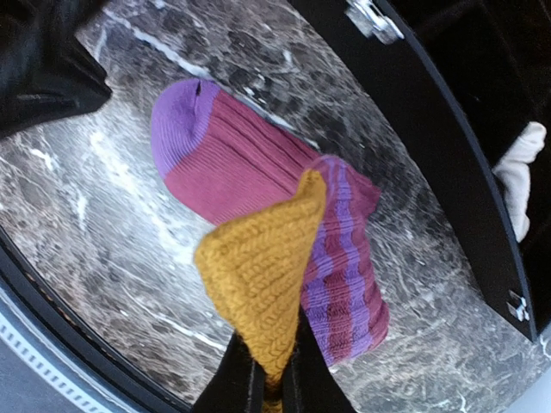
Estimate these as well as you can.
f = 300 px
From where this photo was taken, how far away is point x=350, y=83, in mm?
Roughly 177mm
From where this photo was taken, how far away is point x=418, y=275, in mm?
Roughly 219mm
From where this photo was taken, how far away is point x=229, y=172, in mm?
Roughly 179mm
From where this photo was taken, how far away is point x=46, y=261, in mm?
Roughly 193mm
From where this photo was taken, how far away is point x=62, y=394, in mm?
Roughly 228mm
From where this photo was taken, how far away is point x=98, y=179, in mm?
Roughly 181mm
